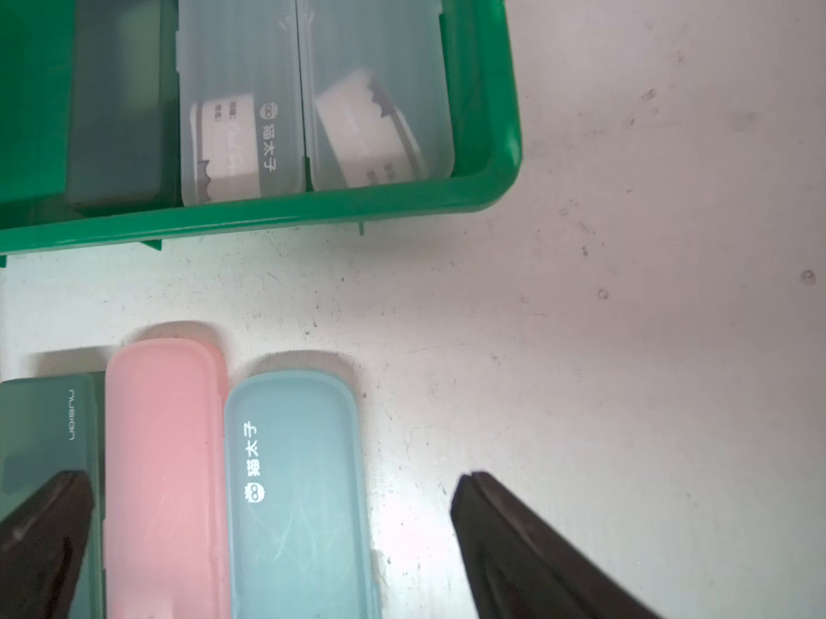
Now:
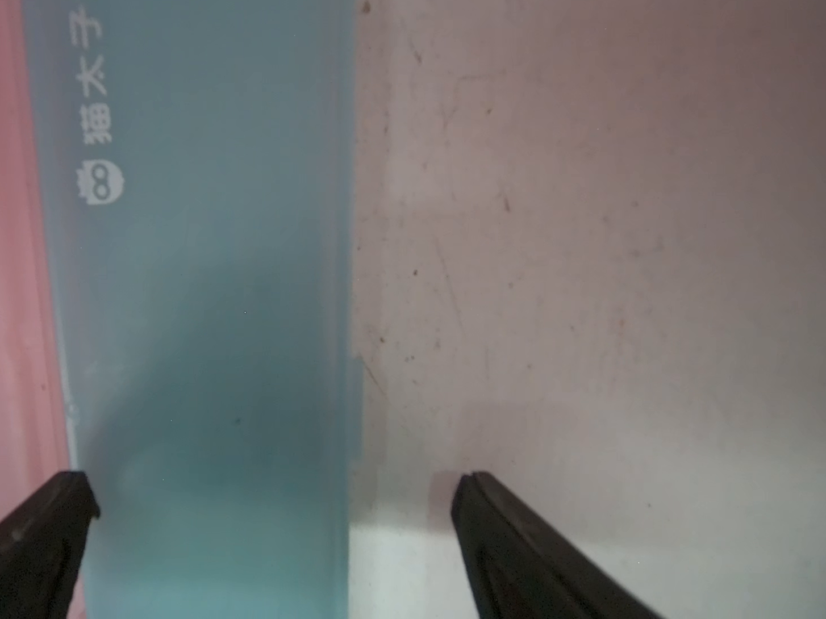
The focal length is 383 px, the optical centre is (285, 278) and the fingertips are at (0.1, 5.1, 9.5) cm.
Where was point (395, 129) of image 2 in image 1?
[383, 450]
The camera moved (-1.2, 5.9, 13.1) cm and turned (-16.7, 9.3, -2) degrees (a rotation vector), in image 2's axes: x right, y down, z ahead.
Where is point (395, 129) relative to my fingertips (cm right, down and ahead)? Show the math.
Match in image 1: (383, 450)
Lens distortion: small, but non-square pixels can throw off triangulation
Depth by eye ≈ 9.8 cm
Right of the camera ≈ 2.8 cm
Down from the camera ≈ -3.5 cm
From the fingertips = (right, down, depth) - fingertips = (2.8, -3.5, 9.8) - (0.1, 5.1, 9.5) = (2.7, -8.6, 0.3) cm
If I closed now, would that point be between the fingertips? no
